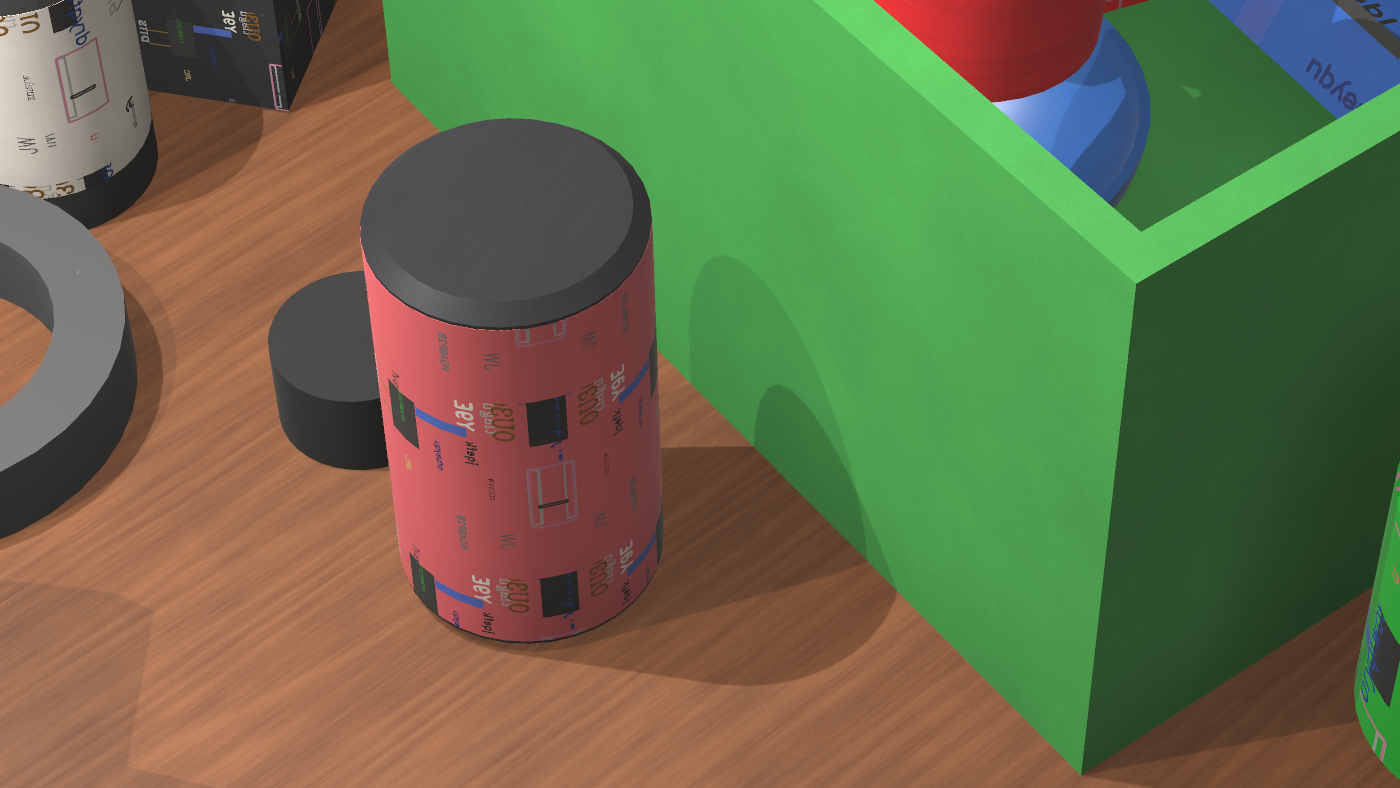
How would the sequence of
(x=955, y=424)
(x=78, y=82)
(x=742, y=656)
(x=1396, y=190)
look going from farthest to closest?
(x=78, y=82), (x=742, y=656), (x=955, y=424), (x=1396, y=190)

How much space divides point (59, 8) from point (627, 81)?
15.3cm

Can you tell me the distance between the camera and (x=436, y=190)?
79.6 cm

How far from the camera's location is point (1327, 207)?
2.419 ft

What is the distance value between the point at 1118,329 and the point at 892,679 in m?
0.161

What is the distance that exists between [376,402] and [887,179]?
0.559ft

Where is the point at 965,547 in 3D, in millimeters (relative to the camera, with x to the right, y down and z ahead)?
(63, 36, 830)

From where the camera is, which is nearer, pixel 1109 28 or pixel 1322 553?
pixel 1322 553

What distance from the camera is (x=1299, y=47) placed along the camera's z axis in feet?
3.080

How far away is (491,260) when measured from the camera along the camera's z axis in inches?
30.77

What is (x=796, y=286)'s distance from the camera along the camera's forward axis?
0.840 metres

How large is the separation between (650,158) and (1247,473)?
17.7cm

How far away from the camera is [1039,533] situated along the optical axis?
795 millimetres

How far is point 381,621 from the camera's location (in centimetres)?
86.9

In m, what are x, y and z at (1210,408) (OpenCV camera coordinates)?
(0.110, 0.003, 0.761)

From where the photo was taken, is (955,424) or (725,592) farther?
(725,592)

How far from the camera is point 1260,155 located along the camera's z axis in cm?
96.8

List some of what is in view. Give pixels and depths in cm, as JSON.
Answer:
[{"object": "can", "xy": [518, 376], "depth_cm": 78.6}]
